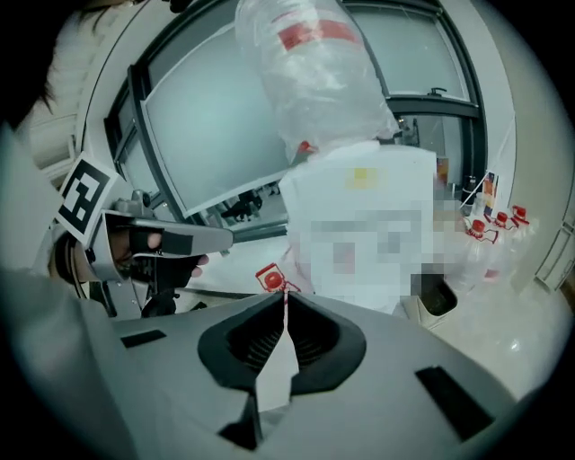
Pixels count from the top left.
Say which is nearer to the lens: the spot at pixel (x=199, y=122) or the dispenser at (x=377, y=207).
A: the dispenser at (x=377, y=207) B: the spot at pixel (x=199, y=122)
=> A: the dispenser at (x=377, y=207)
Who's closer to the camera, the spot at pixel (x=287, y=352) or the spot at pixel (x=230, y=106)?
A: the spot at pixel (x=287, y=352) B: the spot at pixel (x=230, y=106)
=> A: the spot at pixel (x=287, y=352)
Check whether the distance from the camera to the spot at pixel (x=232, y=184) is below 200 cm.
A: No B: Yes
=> B: Yes
